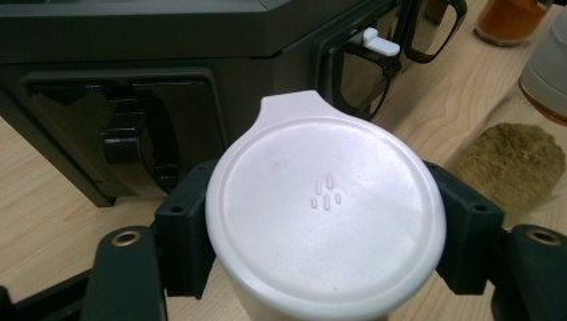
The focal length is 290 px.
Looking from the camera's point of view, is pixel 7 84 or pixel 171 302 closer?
pixel 7 84

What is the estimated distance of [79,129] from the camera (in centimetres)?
16.6

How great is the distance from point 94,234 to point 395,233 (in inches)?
11.09

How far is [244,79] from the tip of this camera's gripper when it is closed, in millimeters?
56

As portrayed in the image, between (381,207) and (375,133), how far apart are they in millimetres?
21

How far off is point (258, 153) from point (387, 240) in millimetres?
37

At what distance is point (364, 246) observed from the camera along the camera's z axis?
6.4cm

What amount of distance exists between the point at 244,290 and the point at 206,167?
0.143 feet

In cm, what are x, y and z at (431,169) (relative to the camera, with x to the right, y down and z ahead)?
(4.6, 0.3, 9.0)

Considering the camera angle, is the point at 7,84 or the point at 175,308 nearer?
the point at 7,84

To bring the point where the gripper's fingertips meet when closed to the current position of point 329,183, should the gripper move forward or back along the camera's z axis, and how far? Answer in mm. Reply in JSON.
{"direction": "back", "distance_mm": 42}

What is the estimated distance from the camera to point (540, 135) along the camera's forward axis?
0.538ft

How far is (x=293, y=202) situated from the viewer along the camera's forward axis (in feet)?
0.227

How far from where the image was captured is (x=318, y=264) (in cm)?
6.2

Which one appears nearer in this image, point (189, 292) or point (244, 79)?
point (189, 292)

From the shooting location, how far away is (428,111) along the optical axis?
0.360 meters

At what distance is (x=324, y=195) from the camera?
70 millimetres

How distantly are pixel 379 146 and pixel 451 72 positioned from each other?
1.378 feet

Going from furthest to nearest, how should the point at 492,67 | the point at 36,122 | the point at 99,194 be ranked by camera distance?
the point at 492,67 → the point at 99,194 → the point at 36,122

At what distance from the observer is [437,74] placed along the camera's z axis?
0.412 metres

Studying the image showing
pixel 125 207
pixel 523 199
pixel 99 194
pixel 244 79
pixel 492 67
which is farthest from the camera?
pixel 492 67

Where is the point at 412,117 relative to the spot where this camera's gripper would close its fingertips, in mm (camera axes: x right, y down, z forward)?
(148, -61, 241)

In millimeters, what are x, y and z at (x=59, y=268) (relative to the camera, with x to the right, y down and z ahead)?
(-188, 90, 241)

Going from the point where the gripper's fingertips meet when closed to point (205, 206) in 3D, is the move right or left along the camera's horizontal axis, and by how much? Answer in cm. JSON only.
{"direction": "left", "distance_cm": 3.0}

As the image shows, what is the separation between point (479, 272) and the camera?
0.072 m

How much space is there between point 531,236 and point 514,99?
14.7cm

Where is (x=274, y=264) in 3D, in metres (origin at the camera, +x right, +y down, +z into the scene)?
(-0.002, 0.022, 0.062)
